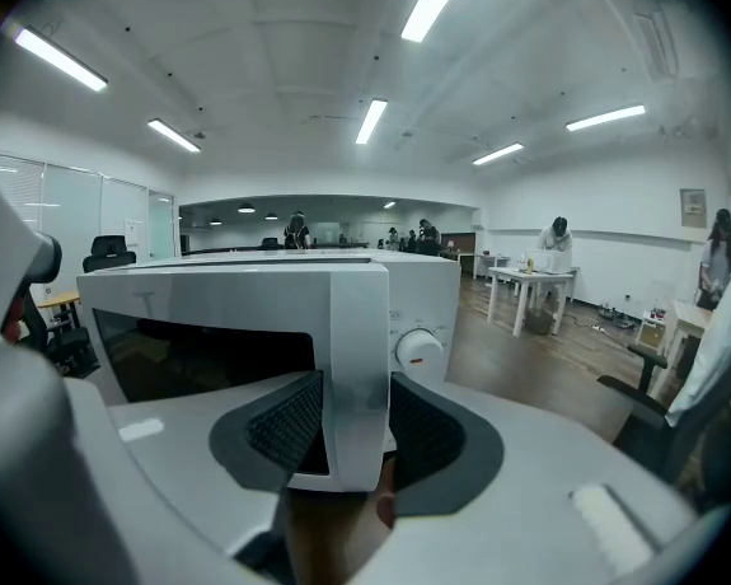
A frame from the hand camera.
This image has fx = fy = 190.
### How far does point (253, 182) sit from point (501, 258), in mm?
Around 6284 mm

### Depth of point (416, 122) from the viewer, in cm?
Around 294.6 cm

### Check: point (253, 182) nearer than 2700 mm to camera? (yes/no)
No

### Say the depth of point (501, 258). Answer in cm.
Around 430.1 cm

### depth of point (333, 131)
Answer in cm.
Around 336.1 cm

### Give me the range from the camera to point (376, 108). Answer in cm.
Around 191.2 cm

